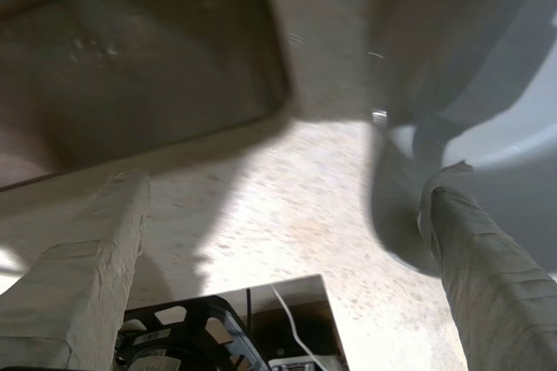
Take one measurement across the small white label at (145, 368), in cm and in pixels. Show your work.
Actual span ≈ 4.4 cm
Opposite edges: (128, 370), (178, 367)
Span in the image = sqrt((178 - 128)^2 + (370 - 367)^2) = 50 px
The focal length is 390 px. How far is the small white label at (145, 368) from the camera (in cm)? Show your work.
Depth = focal length * actual span / span in the image = 390 * 4.4 / 50 = 34.3 cm
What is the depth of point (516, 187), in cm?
15.4
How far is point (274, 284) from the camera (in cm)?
22.8
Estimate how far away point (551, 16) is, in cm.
12.3
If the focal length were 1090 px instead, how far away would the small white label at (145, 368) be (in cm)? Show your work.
Depth = focal length * actual span / span in the image = 1090 * 4.4 / 50 = 95.9 cm
